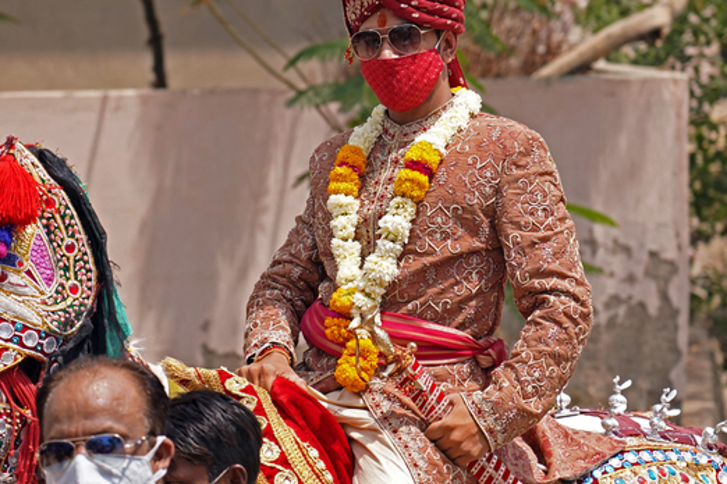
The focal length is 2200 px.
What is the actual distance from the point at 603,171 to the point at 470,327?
762 cm

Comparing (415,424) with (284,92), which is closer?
(415,424)

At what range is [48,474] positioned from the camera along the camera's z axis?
151 inches

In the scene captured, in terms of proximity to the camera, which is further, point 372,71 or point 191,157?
point 191,157

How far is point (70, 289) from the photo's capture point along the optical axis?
17.0 feet

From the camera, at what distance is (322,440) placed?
18.6 feet

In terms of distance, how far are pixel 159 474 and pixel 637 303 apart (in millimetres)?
9824

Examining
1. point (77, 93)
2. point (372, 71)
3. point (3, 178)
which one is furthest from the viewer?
point (77, 93)

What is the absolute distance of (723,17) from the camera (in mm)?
16730

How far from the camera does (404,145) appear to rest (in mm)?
6113

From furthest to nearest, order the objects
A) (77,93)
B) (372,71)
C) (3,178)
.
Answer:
(77,93)
(372,71)
(3,178)

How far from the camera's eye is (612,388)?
13.7 meters

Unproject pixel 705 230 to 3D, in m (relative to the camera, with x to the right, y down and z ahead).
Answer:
(2.66, -0.09, 17.08)

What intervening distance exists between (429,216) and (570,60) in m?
9.29

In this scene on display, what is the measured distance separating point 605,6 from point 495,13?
3184mm

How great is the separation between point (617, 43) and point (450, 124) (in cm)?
958

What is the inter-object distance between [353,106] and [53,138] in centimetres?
264

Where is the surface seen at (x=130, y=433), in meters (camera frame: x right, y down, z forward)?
(-0.42, 0.34, 3.91)

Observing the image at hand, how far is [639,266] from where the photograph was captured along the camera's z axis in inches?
531

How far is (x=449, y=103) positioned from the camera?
20.2 ft

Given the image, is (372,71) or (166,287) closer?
(372,71)

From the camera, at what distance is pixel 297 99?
39.6ft

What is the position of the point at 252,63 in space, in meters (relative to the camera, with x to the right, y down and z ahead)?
(-0.80, -1.29, 15.83)
